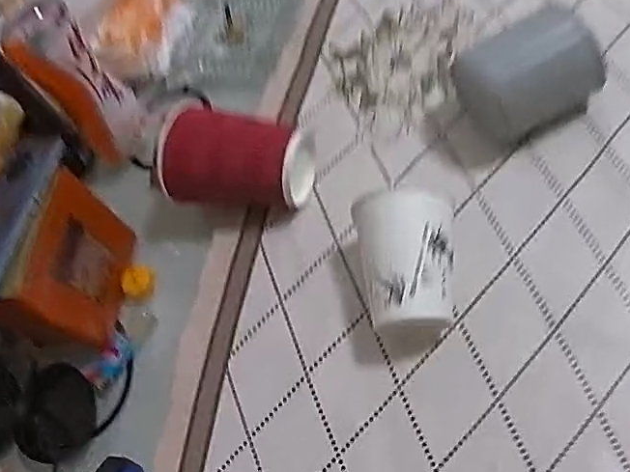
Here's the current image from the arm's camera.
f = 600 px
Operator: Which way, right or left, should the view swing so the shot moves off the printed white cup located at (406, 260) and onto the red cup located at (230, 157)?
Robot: left
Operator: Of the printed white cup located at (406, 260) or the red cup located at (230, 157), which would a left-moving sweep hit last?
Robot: the red cup
